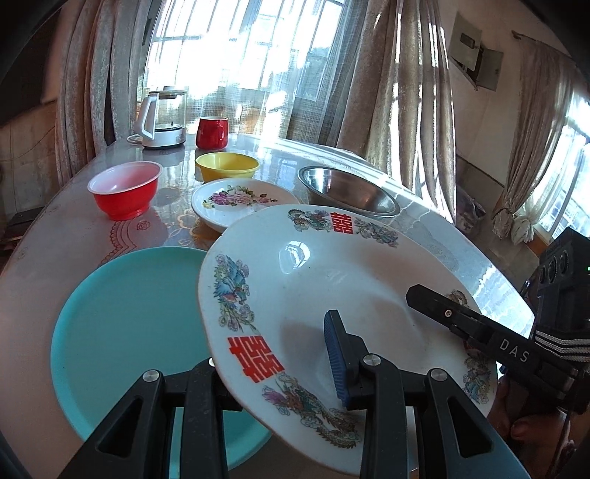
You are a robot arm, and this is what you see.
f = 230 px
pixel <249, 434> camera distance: 109 millimetres
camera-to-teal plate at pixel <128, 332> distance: 138 millimetres
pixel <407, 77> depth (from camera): 728 millimetres
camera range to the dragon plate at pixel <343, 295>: 157 millimetres
